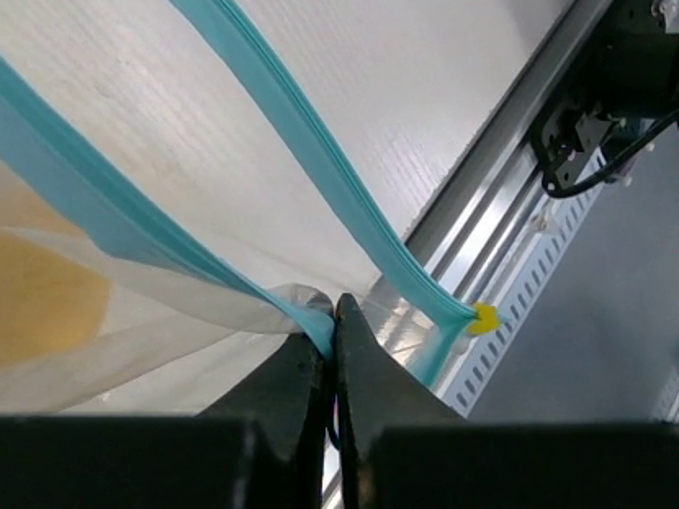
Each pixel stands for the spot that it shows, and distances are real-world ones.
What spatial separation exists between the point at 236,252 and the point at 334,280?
6.9 cm

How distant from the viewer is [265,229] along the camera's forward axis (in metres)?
0.316

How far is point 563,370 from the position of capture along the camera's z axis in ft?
1.828

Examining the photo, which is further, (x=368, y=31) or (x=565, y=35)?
(x=565, y=35)

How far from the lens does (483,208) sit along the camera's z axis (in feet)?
1.421

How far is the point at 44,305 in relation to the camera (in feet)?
0.843

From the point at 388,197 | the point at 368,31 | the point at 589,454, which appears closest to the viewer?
the point at 589,454

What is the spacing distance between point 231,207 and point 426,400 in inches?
8.78

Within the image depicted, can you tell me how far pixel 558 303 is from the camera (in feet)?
1.733

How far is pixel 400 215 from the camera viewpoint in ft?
1.244

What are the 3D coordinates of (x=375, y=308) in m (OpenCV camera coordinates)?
(0.021, 0.032, 0.381)

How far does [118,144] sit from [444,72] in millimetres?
206

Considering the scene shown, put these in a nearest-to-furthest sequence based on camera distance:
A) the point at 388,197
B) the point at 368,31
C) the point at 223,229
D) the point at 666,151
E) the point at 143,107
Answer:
1. the point at 143,107
2. the point at 223,229
3. the point at 368,31
4. the point at 388,197
5. the point at 666,151

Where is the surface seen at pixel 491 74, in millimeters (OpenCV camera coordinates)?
(98, -117, 410)

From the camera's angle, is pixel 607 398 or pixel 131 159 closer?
pixel 131 159

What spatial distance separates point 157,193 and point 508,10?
0.267 m

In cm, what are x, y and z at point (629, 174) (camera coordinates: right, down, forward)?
(25.7, -7.1, 56.3)

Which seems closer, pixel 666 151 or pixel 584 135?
pixel 584 135

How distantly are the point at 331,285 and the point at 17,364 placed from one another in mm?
161

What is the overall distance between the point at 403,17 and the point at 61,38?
0.186 m

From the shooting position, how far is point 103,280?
275 mm

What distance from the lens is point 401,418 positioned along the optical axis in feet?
0.267

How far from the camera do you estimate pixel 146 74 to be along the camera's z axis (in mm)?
258
